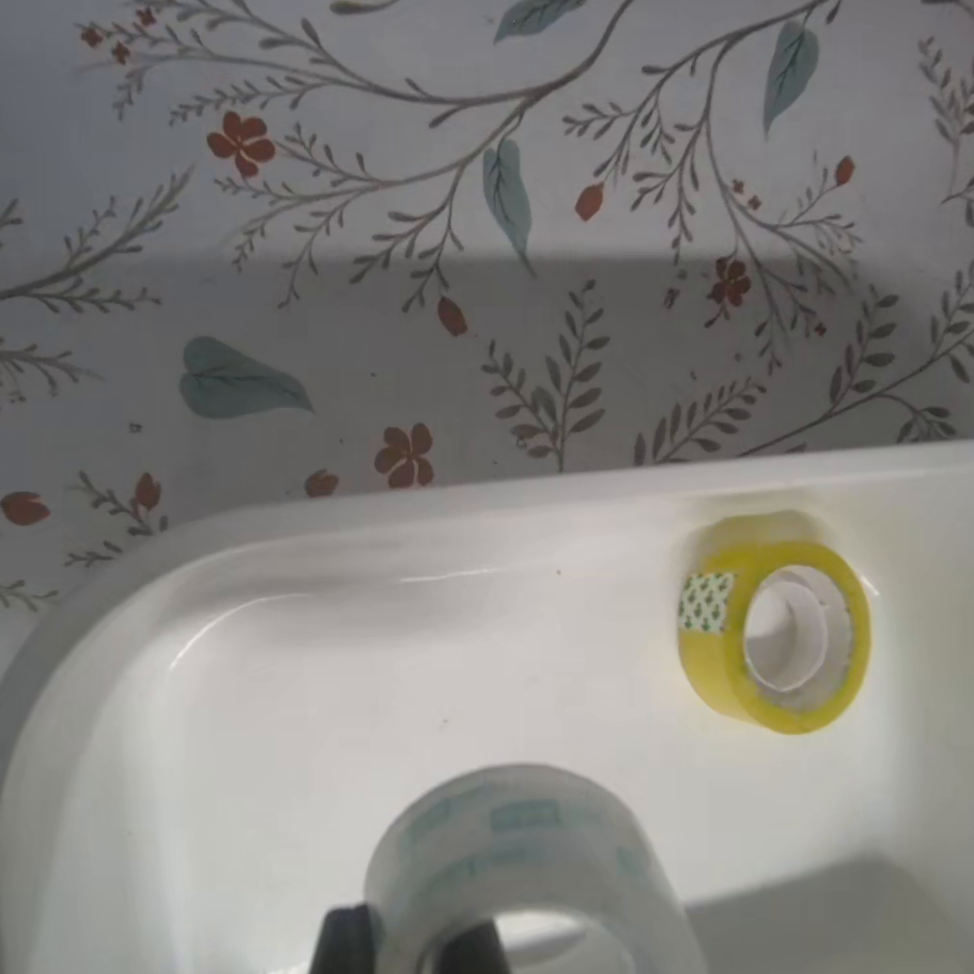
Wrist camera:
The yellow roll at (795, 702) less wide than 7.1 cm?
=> Yes
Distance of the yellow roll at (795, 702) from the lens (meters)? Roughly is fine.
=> 0.17 m
